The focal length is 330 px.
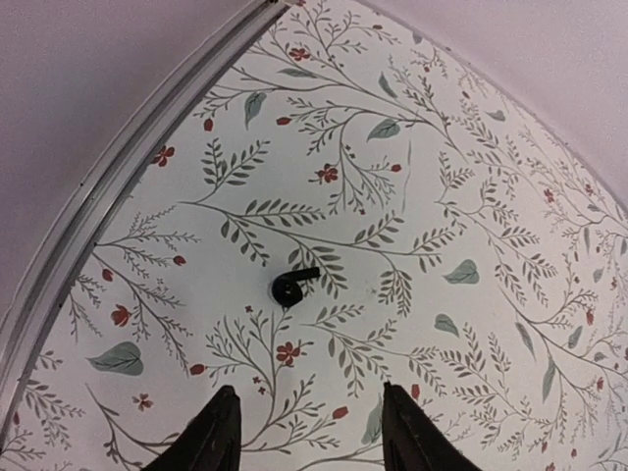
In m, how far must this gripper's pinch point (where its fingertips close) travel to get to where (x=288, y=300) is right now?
0.089

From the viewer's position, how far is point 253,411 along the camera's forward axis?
0.543ft

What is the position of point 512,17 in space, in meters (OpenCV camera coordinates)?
(0.195, -0.207, 0.237)

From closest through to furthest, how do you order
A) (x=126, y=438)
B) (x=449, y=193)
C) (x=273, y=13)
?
(x=126, y=438), (x=449, y=193), (x=273, y=13)

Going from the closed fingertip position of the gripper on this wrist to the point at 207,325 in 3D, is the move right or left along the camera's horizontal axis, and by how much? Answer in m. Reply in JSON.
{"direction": "left", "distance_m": 0.057}

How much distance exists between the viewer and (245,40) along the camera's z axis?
0.241 meters

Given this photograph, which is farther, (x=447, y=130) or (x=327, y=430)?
(x=447, y=130)

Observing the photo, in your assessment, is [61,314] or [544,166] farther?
[544,166]

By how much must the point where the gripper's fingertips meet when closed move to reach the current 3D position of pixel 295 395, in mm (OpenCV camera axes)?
(-9, 41, 79)

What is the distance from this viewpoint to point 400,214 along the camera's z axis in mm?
220

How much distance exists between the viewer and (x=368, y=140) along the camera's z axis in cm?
23.0

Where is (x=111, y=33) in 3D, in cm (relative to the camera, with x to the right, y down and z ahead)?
(-12.5, -12.3, 15.8)

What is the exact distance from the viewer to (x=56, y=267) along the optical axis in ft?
0.538

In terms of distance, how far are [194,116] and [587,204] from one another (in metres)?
0.391

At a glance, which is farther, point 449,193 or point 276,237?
point 449,193

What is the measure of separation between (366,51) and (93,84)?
0.216 m

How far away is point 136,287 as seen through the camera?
0.170 m

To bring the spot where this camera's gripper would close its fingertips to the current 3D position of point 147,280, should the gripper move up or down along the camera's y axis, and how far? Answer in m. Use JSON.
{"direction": "up", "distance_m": 0.024}

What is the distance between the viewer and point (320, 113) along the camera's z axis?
228 mm

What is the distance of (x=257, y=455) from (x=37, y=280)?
169 millimetres

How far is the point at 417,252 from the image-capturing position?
0.214 meters

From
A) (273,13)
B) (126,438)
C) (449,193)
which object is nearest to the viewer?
(126,438)

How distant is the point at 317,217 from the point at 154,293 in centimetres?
10.7

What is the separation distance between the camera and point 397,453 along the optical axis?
2.99 inches

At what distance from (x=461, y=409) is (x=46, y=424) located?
266mm

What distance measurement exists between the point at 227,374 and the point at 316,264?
82 mm

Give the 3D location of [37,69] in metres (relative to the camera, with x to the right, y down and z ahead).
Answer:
(-0.144, -0.085, 0.121)
